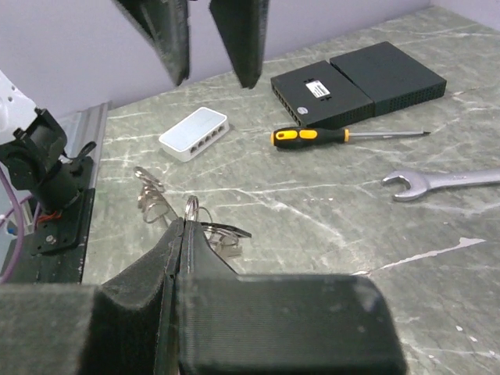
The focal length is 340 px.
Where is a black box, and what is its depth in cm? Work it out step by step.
Location: (324, 101)
Opposite edges: (286, 109), (356, 85)
Size in pixels = √((356 - 286)² + (109 - 85)²) = 74 px
True size ≈ 10.7 cm
Depth = focal length · true size / size in pixels = 340 · 10.7 / 74 = 49.2 cm
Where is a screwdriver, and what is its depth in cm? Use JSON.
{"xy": [290, 138], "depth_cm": 46.9}
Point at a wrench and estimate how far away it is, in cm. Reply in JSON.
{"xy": [421, 183], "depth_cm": 37.7}
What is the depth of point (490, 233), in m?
0.326
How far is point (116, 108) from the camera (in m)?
0.731
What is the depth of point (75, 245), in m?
0.466
